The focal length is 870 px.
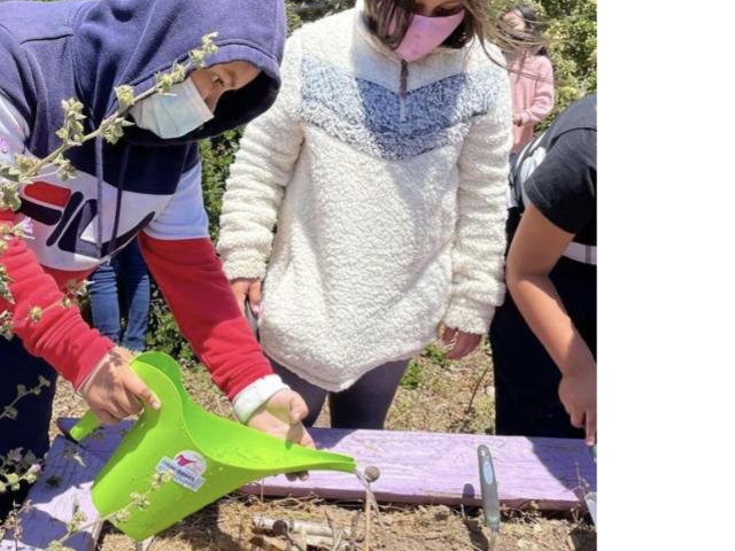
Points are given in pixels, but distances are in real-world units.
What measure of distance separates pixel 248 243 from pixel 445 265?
40cm

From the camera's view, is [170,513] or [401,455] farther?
[401,455]

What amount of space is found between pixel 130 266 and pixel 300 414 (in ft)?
6.33

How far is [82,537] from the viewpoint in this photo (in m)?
1.39

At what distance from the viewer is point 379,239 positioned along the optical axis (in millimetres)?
1692

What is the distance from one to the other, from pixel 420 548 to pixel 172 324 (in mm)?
2025

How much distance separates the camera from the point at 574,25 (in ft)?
12.6

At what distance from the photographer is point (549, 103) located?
3176 mm

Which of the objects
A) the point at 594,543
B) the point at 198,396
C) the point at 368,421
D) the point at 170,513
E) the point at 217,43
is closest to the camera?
the point at 217,43

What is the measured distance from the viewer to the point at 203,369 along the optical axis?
3.32 metres

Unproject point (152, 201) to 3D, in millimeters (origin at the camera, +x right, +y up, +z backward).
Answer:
(-329, 113, -1320)

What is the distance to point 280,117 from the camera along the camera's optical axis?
1600 mm

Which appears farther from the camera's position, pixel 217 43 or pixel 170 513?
pixel 170 513

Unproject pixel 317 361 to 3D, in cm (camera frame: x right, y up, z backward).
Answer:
(-10, -17, -174)

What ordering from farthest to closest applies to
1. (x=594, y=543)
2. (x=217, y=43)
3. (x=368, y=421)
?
(x=368, y=421) > (x=594, y=543) > (x=217, y=43)

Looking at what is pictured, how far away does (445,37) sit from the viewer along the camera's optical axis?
5.24ft

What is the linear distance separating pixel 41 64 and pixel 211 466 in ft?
1.91

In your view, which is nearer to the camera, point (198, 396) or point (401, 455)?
point (401, 455)

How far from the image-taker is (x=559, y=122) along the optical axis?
1.54 metres

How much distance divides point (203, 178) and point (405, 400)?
1173 millimetres

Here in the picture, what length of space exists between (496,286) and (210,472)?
30.9 inches

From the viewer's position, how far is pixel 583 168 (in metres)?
1.41

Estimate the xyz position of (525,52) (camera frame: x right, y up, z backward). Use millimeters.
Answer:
(545, 771, -2996)
